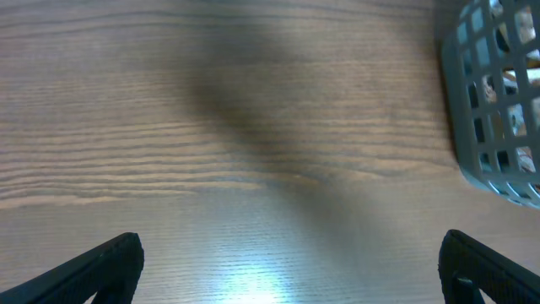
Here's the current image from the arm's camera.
In this image, which is closer: the spot at (342, 242) or the spot at (449, 263)?
The spot at (449, 263).
Find the distance between the spot at (94, 161) and the camera.
About 300 millimetres.
Tell me how far into the scene the spot at (485, 189) sits, measured from the camera.
About 315 millimetres.
distance camera the spot at (326, 75)
About 325 millimetres.
Between the spot at (309, 252) and the spot at (155, 248), how far is it?
About 167 millimetres.
How far into the scene is the spot at (309, 252), counting from the camera?
About 302 millimetres.
Find out if the spot at (155, 248) is farther than 200 millimetres from the camera
Yes.
